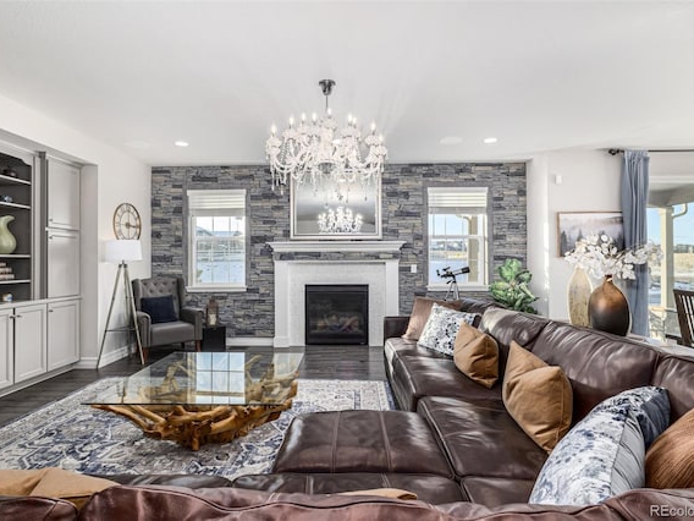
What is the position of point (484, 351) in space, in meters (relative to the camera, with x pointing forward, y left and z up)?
(2.46, -0.86, -0.57)

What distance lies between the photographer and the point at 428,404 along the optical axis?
2.09 meters

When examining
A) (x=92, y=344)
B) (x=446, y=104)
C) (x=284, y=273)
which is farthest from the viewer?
(x=284, y=273)

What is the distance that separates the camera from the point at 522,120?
4058mm

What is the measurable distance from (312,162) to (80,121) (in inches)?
103

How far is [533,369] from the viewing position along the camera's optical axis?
1.83 metres

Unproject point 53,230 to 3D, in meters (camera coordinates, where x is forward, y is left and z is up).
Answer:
(4.02, 3.10, 0.32)

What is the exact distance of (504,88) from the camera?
3.29 metres

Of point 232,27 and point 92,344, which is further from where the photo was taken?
point 92,344

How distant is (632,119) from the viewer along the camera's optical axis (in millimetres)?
4062

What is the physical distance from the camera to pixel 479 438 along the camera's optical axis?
163cm

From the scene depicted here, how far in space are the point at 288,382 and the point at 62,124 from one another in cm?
360

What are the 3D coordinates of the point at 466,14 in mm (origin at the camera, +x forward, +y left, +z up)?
(2274, -693, 1435)

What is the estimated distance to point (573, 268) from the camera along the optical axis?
513 cm

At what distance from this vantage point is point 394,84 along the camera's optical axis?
3154 millimetres

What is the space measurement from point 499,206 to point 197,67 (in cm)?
443

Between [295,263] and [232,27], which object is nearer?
[232,27]

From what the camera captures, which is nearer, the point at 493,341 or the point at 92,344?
the point at 493,341

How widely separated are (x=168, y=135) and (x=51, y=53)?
171 centimetres

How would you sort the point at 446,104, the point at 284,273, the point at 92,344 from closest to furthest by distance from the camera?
the point at 446,104, the point at 92,344, the point at 284,273

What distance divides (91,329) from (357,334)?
3.34 meters

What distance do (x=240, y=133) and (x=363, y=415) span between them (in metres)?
3.49

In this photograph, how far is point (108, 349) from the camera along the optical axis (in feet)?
15.0
